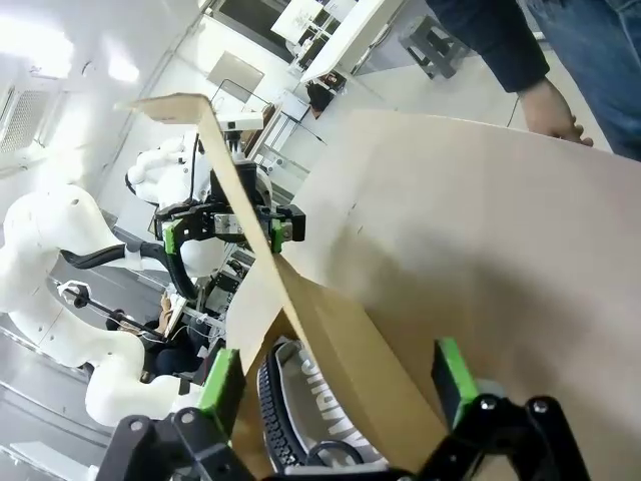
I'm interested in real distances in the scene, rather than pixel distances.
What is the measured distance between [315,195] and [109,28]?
319.4 cm

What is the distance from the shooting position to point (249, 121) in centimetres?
39.3

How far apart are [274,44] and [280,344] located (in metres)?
5.704

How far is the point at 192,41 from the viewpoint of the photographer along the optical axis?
4.736 meters

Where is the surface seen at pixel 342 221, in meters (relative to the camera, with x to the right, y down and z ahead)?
(0.033, -0.042, 0.562)

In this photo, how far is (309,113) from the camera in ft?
16.660

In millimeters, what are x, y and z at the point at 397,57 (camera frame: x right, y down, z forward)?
(711, -1785, 3018)

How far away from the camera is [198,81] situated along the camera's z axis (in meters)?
5.002

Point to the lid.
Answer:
(301, 292)

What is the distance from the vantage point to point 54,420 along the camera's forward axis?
7.997 feet

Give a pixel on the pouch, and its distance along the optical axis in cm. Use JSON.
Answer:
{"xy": [301, 401], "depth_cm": 27.9}

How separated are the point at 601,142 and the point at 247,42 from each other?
5.319 meters

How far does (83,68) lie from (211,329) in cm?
255.6

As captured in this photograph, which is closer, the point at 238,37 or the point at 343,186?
the point at 343,186

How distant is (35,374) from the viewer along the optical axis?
8.479 feet

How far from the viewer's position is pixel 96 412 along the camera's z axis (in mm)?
578

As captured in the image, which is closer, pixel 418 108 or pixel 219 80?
pixel 418 108

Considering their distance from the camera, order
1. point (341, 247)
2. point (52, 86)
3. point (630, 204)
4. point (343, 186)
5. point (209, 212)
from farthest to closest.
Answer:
1. point (52, 86)
2. point (343, 186)
3. point (341, 247)
4. point (209, 212)
5. point (630, 204)

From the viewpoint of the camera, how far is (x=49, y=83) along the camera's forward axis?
201.4 centimetres
